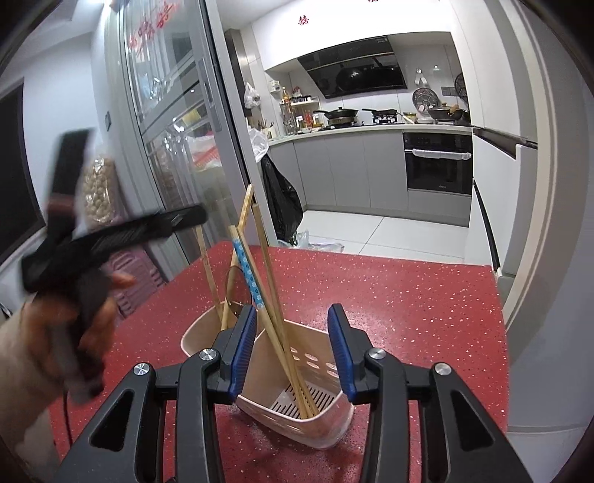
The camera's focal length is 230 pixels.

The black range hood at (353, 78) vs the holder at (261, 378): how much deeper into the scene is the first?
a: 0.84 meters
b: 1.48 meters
b
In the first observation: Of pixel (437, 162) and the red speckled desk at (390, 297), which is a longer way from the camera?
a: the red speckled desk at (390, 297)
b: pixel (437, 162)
b
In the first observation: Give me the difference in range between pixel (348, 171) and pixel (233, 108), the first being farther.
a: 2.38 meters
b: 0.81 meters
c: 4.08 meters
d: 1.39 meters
d
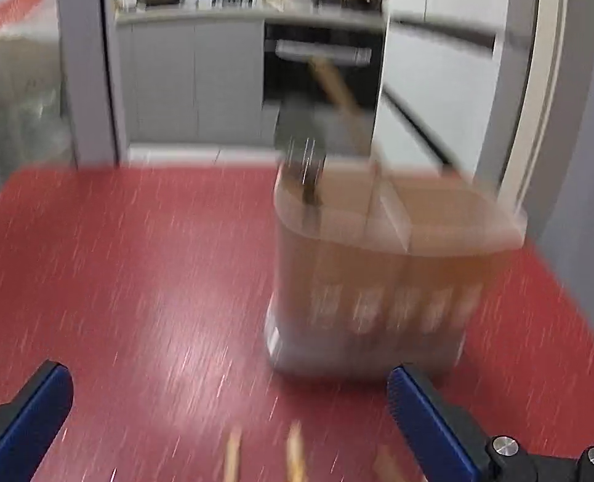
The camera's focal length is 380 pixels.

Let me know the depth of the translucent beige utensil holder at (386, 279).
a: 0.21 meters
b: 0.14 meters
a
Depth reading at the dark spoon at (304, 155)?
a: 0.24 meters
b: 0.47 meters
a
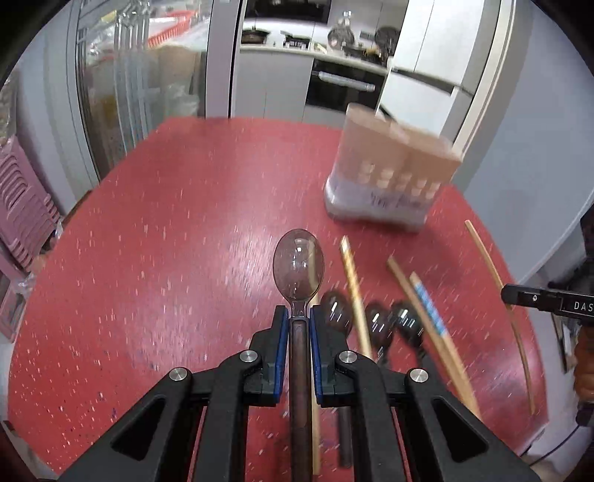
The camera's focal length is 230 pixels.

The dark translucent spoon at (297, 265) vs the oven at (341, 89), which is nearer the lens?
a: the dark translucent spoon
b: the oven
a
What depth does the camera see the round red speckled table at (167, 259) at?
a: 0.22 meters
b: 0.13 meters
a
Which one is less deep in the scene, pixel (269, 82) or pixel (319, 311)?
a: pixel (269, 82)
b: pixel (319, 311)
b
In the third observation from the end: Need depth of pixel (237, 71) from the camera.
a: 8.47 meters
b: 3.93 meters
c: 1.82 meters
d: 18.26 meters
c
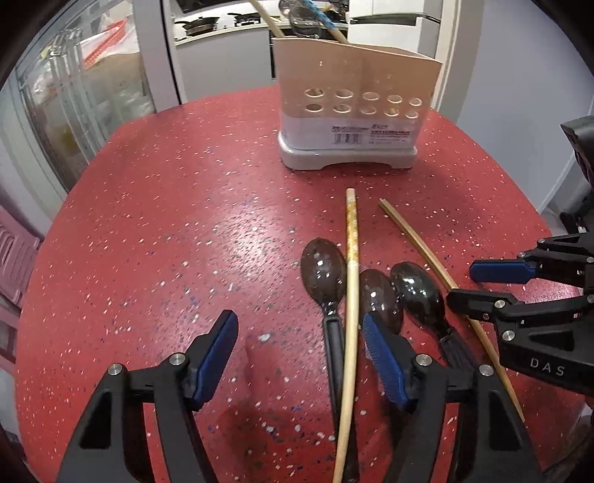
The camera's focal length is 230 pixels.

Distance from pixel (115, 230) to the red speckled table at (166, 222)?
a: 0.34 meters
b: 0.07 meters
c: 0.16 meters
b
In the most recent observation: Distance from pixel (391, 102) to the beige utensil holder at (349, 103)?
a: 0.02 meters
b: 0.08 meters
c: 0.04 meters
c
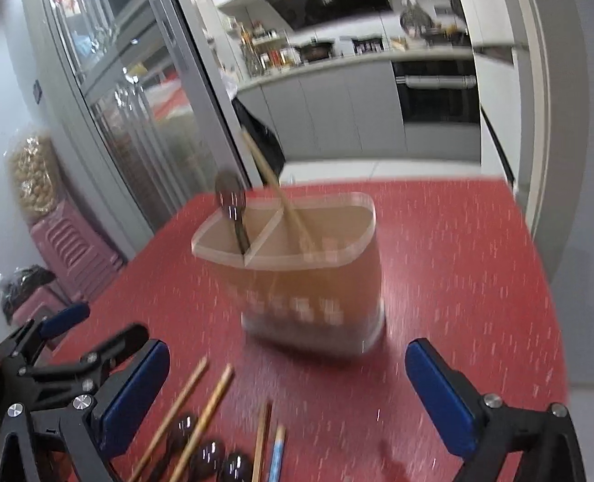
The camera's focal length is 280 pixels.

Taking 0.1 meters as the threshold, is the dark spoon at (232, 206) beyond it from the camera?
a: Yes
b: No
a
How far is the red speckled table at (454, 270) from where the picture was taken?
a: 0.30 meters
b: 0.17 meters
a
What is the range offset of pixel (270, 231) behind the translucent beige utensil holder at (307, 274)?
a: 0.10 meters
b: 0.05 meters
b
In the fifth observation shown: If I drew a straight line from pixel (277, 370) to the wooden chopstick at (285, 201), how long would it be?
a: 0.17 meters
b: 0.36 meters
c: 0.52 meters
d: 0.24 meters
a
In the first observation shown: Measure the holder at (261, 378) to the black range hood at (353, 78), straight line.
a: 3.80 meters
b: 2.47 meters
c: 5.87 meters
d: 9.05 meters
b
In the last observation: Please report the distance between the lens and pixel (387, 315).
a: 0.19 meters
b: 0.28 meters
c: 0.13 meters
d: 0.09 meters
b
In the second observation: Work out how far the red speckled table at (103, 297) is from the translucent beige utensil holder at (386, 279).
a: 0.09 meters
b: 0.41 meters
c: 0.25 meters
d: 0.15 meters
c
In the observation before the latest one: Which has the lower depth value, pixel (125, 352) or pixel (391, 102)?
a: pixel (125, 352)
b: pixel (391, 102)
a
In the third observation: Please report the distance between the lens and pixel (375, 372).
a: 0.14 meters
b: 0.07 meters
b
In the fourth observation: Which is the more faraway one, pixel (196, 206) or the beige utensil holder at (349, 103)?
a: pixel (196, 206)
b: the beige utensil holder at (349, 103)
a
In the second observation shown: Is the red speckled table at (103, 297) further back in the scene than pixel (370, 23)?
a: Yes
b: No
b
